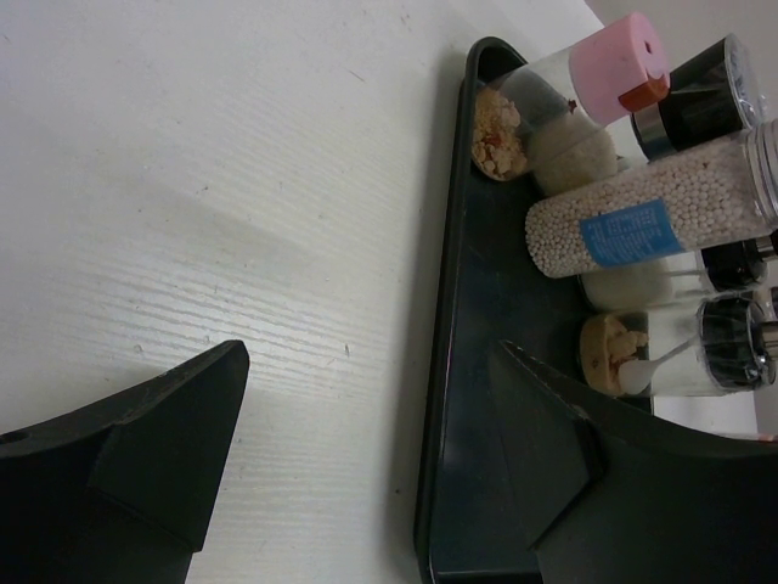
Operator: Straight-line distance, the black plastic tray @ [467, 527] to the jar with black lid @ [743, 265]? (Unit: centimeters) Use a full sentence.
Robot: The distance of the black plastic tray @ [467, 527] from the jar with black lid @ [743, 265] is about 24.3 cm.
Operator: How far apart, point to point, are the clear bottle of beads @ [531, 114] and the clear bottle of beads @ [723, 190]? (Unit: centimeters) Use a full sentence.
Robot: Measured in 3D, the distance from the clear bottle of beads @ [531, 114] to the clear bottle of beads @ [723, 190] is 10.9 cm.
